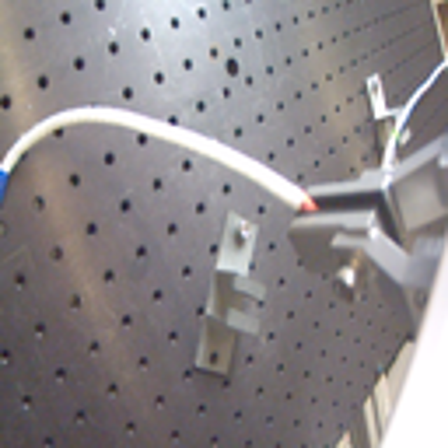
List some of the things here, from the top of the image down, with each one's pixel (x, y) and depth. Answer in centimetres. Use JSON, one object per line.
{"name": "metal bracket", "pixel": [383, 113], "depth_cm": 38.7}
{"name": "metal bracket", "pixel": [225, 316], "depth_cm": 24.1}

